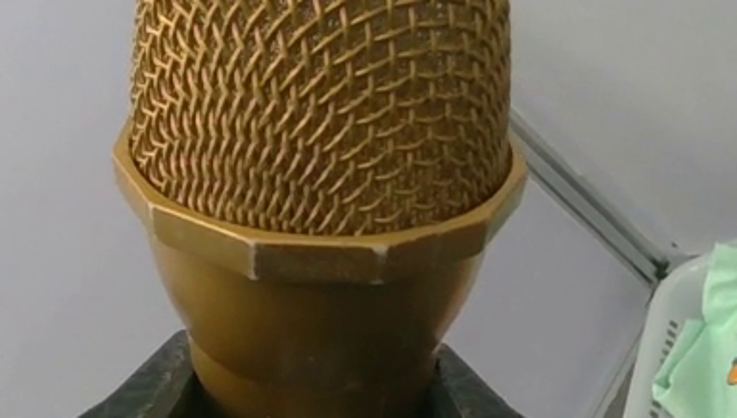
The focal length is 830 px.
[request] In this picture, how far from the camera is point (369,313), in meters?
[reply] Its depth is about 0.097 meters.
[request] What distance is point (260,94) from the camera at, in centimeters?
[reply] Depth: 8.8 centimeters.
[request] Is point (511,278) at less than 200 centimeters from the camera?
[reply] yes
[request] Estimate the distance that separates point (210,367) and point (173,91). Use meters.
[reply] 0.038 meters
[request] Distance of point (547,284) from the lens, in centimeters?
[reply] Roughly 93.8 centimeters from the viewpoint.
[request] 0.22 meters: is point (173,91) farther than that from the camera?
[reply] no
